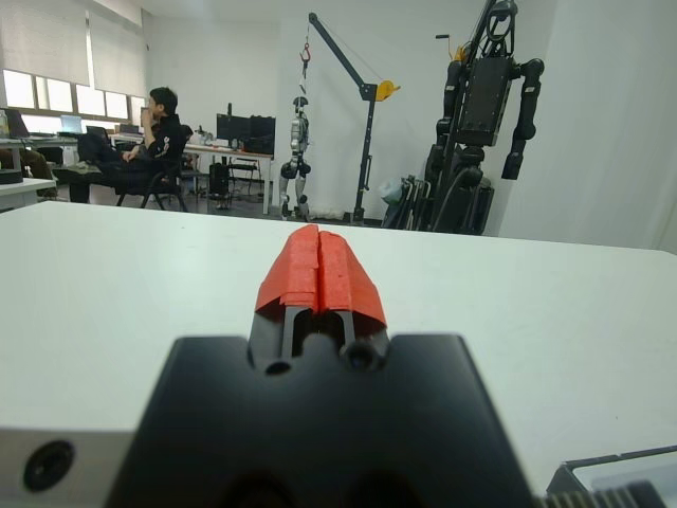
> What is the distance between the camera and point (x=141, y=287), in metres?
0.316
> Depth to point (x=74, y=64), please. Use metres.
3.178
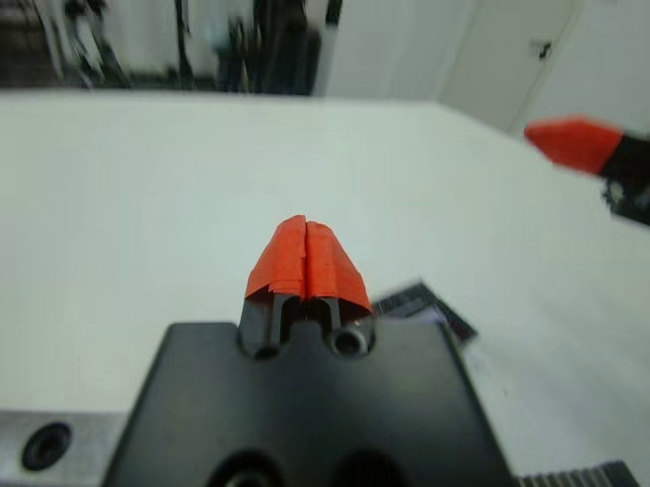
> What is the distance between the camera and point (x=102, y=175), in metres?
0.314
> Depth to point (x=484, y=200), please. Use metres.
0.461
